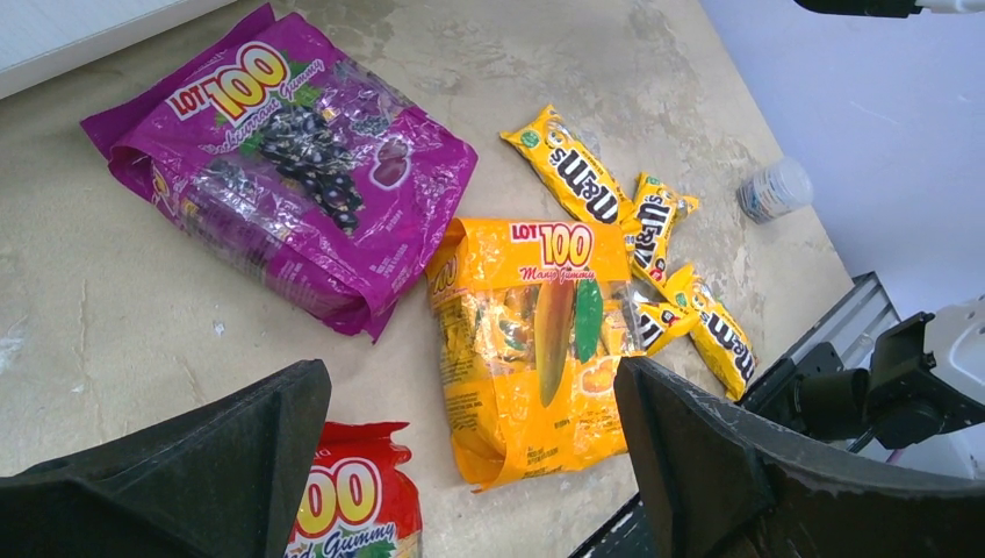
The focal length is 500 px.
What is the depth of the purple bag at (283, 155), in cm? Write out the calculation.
Real size ≈ 16.2 cm
Edges: (174, 72), (424, 263)
Size in pixels = sqrt((424 - 174)^2 + (263 - 72)^2) = 315 px
Depth = focal length * real size / size in pixels = 500 * 16.2 / 315 = 25.7 cm
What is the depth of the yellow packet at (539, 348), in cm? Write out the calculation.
Real size ≈ 15.3 cm
Edges: (520, 222), (558, 471)
Size in pixels = sqrt((558 - 520)^2 + (471 - 222)^2) = 252 px
Depth = focal length * real size / size in pixels = 500 * 15.3 / 252 = 30.4 cm
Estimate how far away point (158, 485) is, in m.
0.074
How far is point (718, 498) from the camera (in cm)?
8.6
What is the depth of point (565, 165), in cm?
41.5
